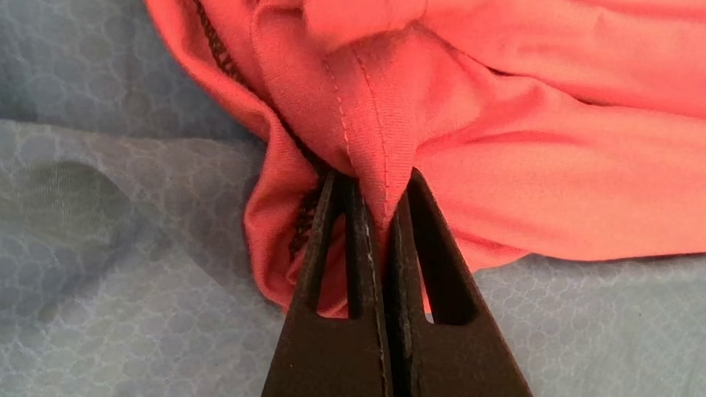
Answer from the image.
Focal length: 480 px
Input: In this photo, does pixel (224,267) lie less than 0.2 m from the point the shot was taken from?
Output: yes
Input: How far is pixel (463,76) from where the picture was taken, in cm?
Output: Maybe 14.7 cm.
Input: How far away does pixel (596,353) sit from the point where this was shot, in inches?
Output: Estimated at 8.0 in.
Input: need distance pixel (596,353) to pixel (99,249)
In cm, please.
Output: Just about 19.3 cm.
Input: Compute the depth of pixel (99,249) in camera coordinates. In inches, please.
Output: Close to 5.2 in.
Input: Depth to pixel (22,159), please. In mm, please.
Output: It's 117 mm away.
